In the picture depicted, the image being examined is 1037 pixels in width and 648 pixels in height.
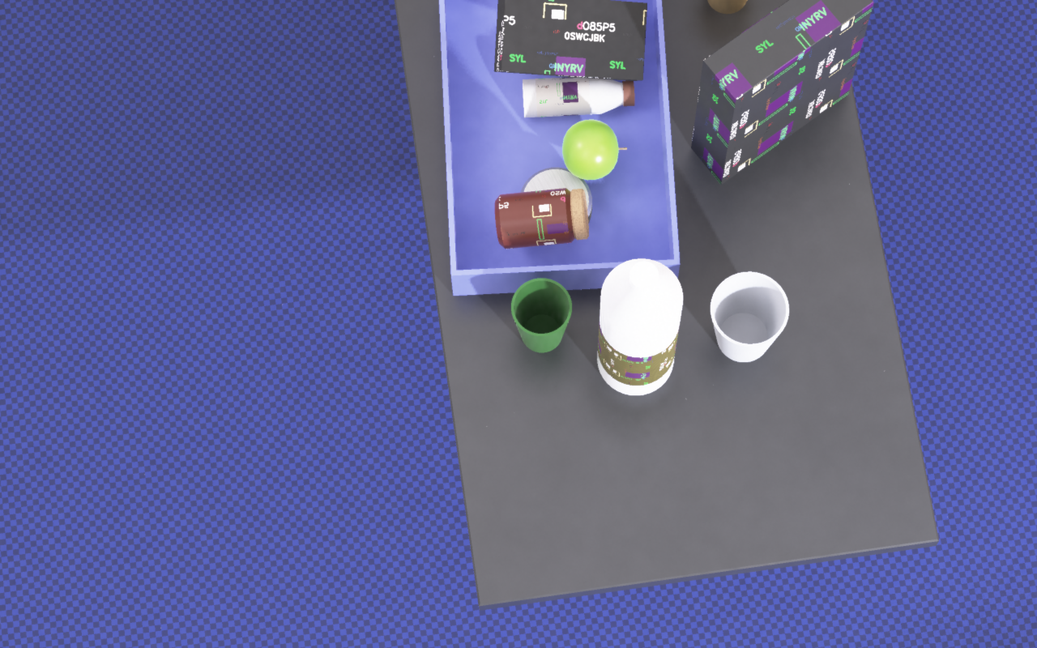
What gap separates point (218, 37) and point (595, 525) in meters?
1.17

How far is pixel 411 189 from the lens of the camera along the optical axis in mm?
3855

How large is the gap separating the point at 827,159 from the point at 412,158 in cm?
82.8

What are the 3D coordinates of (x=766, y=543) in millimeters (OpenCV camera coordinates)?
(280, 248, 3086)

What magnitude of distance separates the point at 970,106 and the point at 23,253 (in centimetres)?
135.2

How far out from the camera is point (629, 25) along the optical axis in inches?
124.90

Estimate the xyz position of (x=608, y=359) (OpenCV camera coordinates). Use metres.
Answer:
(0.101, 0.039, 3.049)

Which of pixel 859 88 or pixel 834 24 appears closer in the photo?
pixel 834 24

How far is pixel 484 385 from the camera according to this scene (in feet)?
10.32

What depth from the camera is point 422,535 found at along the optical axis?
3709 millimetres

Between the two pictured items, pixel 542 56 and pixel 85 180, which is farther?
pixel 85 180

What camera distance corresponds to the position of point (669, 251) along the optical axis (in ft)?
10.45

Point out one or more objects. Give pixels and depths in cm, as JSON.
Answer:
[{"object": "jar", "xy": [541, 218], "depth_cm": 309.7}]

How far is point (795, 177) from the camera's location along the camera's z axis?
3.21 meters

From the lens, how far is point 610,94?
320.2 centimetres

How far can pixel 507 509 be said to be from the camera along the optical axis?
3101 millimetres

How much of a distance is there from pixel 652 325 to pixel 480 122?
1.471ft
